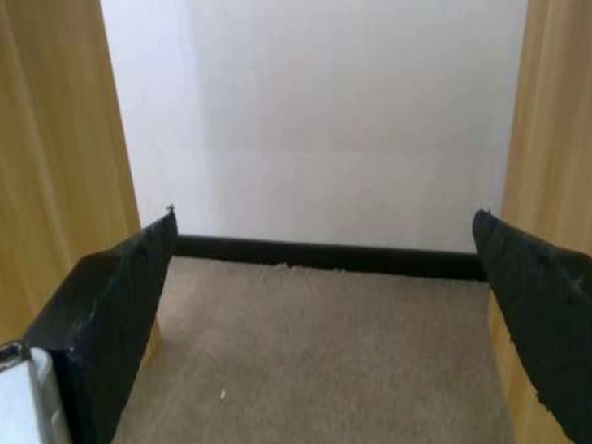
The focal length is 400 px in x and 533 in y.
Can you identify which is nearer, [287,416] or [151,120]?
[287,416]

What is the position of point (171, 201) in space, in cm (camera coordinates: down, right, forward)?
(-3.9, -32.0, 101.0)

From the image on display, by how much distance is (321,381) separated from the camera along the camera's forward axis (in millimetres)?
697

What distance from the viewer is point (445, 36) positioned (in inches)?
29.63

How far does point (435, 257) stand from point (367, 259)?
0.152 m

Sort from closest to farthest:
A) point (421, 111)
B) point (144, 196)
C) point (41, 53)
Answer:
point (41, 53) < point (421, 111) < point (144, 196)

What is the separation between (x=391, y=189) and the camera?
2.851 feet

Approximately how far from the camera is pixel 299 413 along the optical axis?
0.647 m

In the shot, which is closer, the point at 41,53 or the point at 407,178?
the point at 41,53

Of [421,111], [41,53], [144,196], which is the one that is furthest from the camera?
[144,196]

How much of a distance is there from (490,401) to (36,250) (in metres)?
0.695

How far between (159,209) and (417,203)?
2.115 ft

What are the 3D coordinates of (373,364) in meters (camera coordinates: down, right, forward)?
(0.196, 0.142, 0.713)

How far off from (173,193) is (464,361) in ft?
2.407

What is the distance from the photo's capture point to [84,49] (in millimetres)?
576

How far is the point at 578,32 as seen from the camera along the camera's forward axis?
42.4 centimetres

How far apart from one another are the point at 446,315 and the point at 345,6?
20.00 inches

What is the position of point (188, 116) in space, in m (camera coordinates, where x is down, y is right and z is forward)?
(-0.188, -0.254, 0.933)

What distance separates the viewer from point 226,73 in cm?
87.9

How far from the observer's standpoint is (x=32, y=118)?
0.495m

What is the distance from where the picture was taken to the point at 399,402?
647 mm

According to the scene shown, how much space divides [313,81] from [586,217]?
560mm
